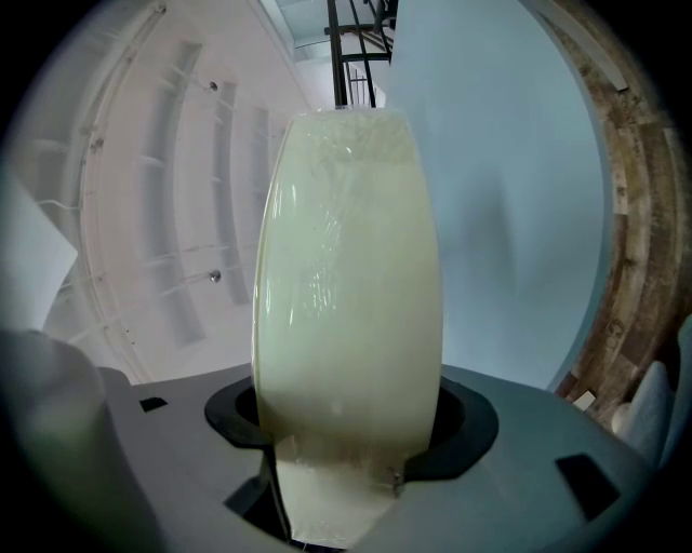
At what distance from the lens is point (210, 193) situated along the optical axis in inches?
102.68

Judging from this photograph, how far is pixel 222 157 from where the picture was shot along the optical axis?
271.2 centimetres

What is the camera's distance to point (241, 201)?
3.50 meters

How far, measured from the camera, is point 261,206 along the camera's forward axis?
165.48 inches

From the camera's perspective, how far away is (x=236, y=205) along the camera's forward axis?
3.36m

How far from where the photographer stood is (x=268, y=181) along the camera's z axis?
14.324 feet

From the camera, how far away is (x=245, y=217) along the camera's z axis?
369.3 centimetres

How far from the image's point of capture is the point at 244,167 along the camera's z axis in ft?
11.28
